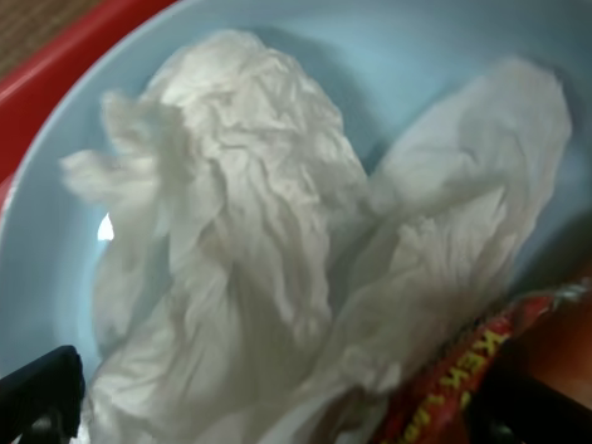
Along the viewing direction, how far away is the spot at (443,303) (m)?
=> roughly 0.087 m
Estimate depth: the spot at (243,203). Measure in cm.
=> roughly 8.4 cm
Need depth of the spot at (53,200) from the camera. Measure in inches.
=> roughly 3.7 in
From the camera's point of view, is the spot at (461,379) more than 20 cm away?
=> no
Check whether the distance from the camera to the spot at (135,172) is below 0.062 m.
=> no
